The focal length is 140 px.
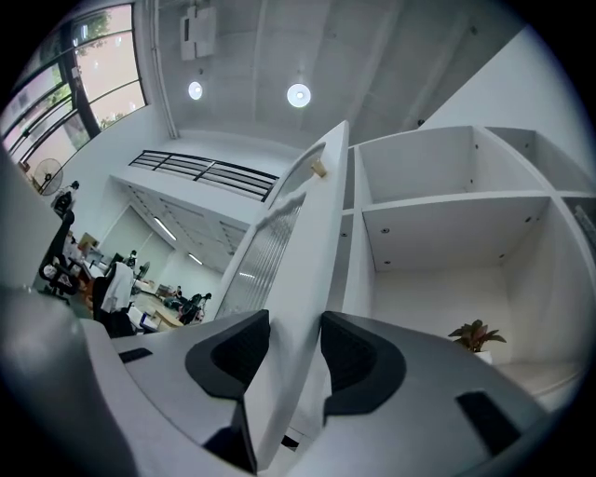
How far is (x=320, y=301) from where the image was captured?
11.0 cm

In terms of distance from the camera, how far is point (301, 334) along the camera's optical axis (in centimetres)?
10.2

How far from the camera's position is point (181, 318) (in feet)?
11.987

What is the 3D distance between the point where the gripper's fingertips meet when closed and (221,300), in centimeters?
20.9

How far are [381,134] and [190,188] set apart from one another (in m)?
4.904

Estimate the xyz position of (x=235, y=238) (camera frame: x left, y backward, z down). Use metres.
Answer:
(1.353, -3.053, -0.063)

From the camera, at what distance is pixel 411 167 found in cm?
36.6

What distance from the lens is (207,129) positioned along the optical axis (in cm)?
335.2

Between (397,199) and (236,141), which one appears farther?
(236,141)

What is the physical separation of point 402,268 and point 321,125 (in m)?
4.492

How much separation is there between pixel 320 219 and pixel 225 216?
2.223 m

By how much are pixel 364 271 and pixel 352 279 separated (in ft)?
0.182

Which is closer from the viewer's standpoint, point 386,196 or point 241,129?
point 386,196

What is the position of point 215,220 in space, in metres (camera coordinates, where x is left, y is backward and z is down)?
(1.461, -2.387, -0.395)

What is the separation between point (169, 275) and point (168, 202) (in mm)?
4265

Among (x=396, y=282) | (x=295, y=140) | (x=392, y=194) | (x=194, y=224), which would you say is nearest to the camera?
(x=396, y=282)

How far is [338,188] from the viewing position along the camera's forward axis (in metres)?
0.150

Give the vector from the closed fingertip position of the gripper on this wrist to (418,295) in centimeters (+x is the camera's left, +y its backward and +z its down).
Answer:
(-32.3, -17.2, 8.5)

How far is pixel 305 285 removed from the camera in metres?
0.116

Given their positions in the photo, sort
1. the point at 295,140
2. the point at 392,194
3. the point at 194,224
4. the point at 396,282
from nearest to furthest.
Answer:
1. the point at 396,282
2. the point at 392,194
3. the point at 194,224
4. the point at 295,140

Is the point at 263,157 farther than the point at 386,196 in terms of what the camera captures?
Yes

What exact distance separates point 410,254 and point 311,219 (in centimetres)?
28.5

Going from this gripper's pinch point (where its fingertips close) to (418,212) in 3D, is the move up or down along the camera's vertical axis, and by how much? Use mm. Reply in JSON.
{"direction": "up", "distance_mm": 101}

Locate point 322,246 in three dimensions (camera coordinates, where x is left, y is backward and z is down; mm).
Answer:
(-25, -124, 4)

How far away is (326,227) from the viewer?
0.429ft

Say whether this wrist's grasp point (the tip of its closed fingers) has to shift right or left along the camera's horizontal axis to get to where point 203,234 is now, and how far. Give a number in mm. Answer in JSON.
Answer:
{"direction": "left", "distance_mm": 2418}

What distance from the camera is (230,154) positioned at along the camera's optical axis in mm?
3101
